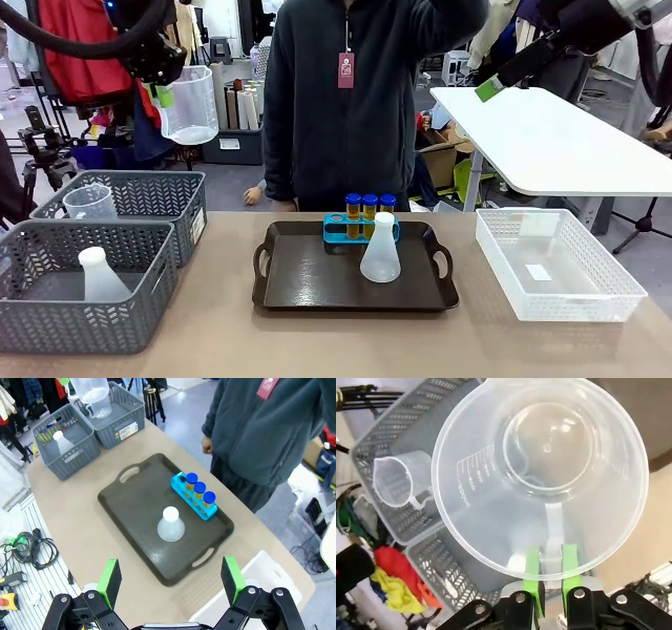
**Question:** The surface at (423, 557) and the surface at (551, 572): which one is nearer to the camera?
Options: the surface at (551, 572) | the surface at (423, 557)
**Answer:** the surface at (551, 572)

**Question:** Which is farther from the spot the photo was taken from, the surface at (380, 522) or the surface at (581, 460)?
Options: the surface at (581, 460) | the surface at (380, 522)
**Answer:** the surface at (380, 522)

**Question:** Distance from camera: which is greater, the surface at (668, 382) or the surface at (455, 487)?
Options: the surface at (455, 487) | the surface at (668, 382)
**Answer:** the surface at (668, 382)

**Question:** So how far away from us is the surface at (671, 571) in this picture?
Options: 65.4 cm | 32.7 cm
**Answer:** 65.4 cm

**Question:** How long would a straight line from the surface at (581, 460) to the surface at (380, 522) be?
Options: 166.9 cm | 103.1 cm | 269.9 cm
**Answer:** 166.9 cm

